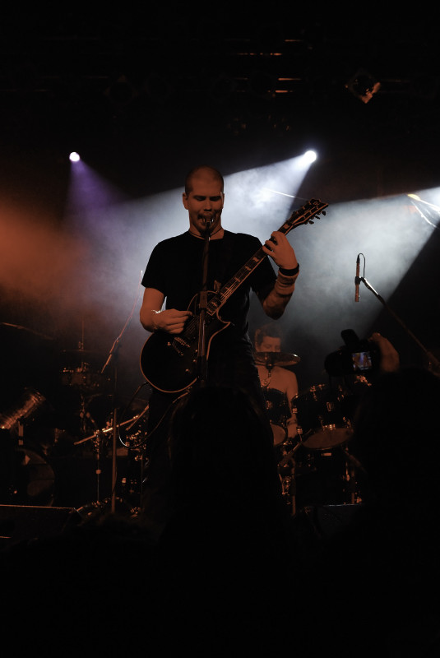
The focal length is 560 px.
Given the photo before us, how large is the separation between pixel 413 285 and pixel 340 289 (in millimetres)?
978

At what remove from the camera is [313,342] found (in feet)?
26.3

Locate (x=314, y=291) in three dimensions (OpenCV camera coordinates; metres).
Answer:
(1.34, -0.53, 7.89)

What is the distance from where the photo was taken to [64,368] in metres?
6.14

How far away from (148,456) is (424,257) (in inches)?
230

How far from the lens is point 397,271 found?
772cm

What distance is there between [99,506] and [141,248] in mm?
3562

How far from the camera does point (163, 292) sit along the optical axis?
3584mm

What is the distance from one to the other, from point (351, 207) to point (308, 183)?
70 cm

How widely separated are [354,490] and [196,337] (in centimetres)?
355

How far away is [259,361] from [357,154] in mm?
3234

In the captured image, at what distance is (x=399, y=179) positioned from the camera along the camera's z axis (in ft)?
24.5

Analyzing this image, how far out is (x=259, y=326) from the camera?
790 centimetres

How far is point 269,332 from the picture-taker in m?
7.07

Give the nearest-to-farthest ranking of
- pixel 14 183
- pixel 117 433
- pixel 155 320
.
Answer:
1. pixel 155 320
2. pixel 117 433
3. pixel 14 183

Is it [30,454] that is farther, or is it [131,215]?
[131,215]

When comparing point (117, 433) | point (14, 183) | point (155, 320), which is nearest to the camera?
point (155, 320)

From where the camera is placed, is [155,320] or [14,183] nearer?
[155,320]

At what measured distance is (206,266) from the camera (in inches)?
122

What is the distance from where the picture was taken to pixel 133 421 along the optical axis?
5.92 metres

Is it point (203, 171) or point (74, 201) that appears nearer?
point (203, 171)

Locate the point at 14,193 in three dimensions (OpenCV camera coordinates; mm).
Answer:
(-2668, -1755, 7250)

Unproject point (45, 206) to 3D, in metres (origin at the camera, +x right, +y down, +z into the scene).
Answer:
(-2.28, -1.61, 7.32)
